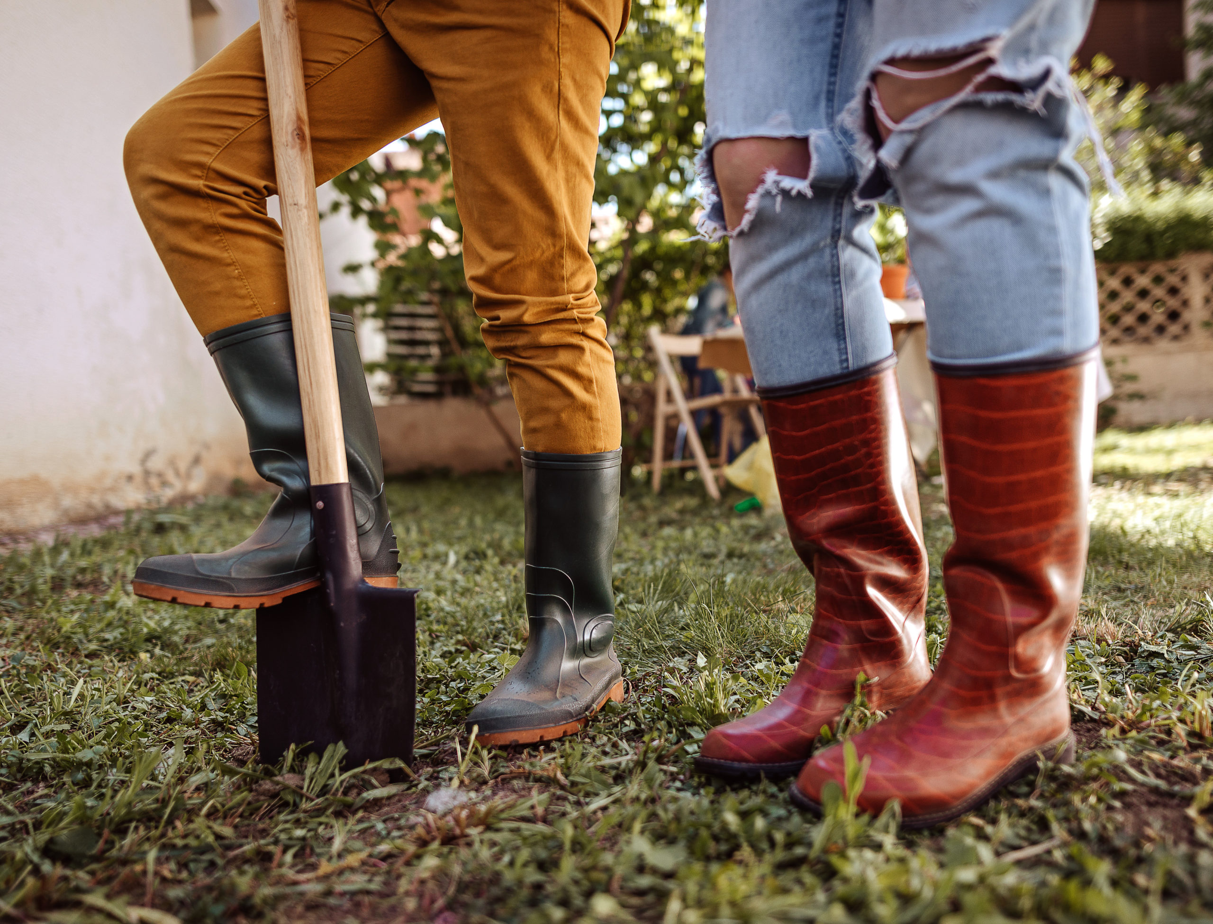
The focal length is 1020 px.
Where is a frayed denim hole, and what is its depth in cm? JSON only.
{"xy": [908, 130], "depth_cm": 79.9}
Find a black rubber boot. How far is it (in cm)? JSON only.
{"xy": [562, 603], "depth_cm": 112.3}
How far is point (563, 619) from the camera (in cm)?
111.8
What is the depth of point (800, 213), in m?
0.925
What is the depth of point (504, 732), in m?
1.016
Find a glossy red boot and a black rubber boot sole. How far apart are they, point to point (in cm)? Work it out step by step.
Glossy red boot: pixel (992, 602), depth ~ 81.6 cm
Black rubber boot sole: pixel (975, 794), depth ~ 81.5 cm
Difference across the image ~ 15.4 cm
Depth difference = 81.6 - 81.5 = 0.1 cm
Straight-line distance = sqrt(difference across the image**2 + depth difference**2) = sqrt(15.4**2 + 0.1**2) = 15.4 cm
